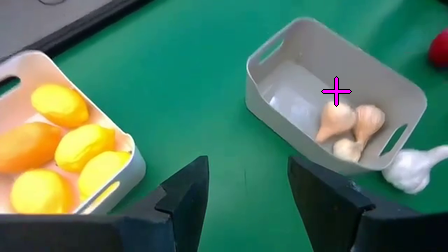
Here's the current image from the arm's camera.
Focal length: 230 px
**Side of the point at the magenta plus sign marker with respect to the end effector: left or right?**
Right.

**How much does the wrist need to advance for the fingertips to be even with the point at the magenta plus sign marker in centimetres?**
Roughly 26.5 cm.

